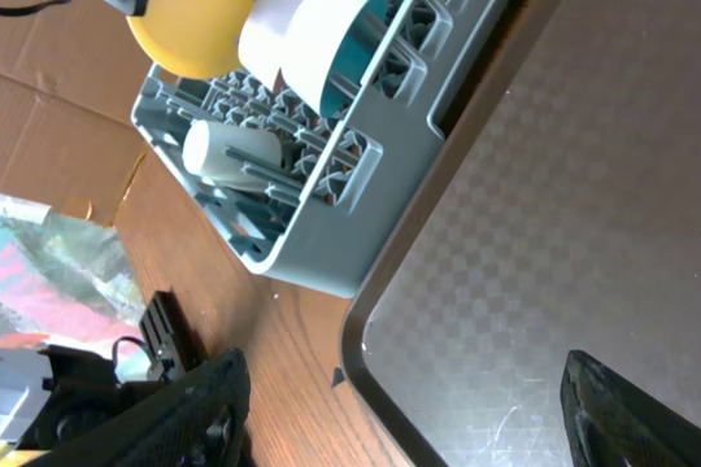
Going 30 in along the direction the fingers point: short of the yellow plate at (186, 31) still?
No.
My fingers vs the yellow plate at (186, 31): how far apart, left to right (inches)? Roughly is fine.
8 left
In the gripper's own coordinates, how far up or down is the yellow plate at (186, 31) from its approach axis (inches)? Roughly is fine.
3 up
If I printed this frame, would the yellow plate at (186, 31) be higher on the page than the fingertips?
Yes.
